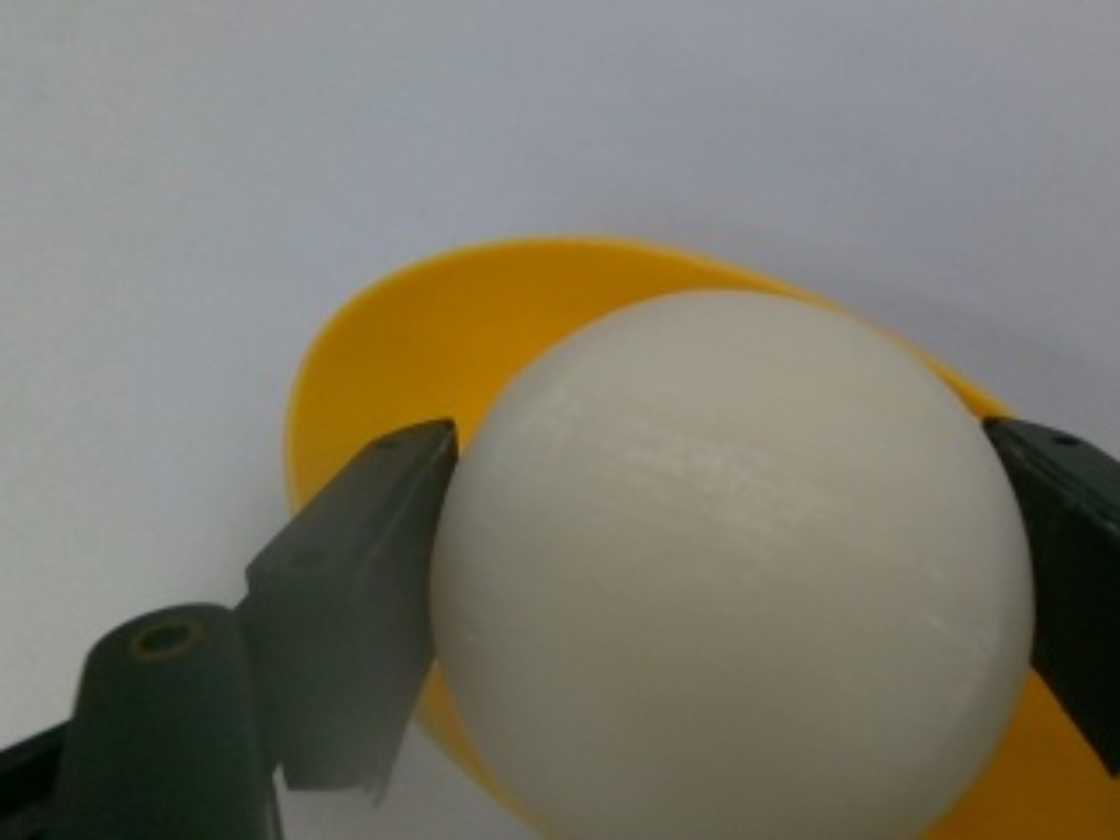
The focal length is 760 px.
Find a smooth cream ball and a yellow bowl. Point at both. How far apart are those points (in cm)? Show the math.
Smooth cream ball: at (736, 572), depth ~ 6.6 cm
Yellow bowl: at (418, 355), depth ~ 12.6 cm
Difference across the image ~ 5.2 cm
Depth difference = 12.6 - 6.6 = 6.0 cm
Total distance = sqrt(difference across the image**2 + depth difference**2) = sqrt(5.2**2 + 6.0**2) = 7.9 cm
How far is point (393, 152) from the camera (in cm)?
19.3
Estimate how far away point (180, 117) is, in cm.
20.8
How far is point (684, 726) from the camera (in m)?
0.066
